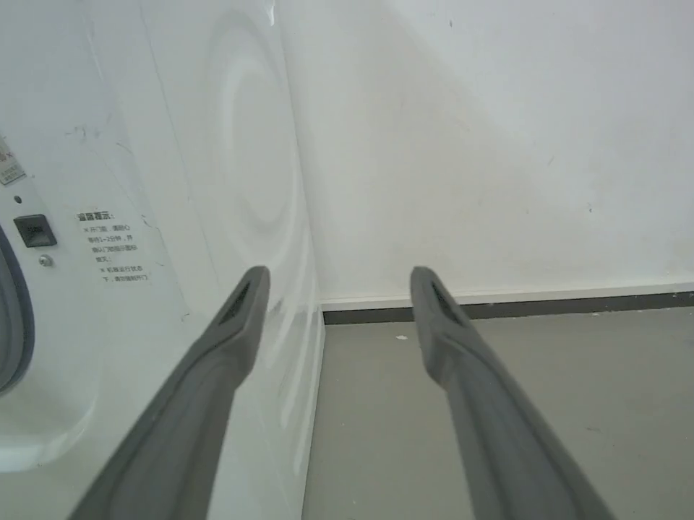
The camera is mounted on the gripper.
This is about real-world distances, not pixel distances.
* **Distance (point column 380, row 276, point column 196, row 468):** 753 mm
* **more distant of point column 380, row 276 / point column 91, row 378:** point column 380, row 276
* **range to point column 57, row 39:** 156 mm
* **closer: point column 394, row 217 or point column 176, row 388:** point column 176, row 388
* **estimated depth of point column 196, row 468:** 60 mm
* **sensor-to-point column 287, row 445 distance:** 443 mm
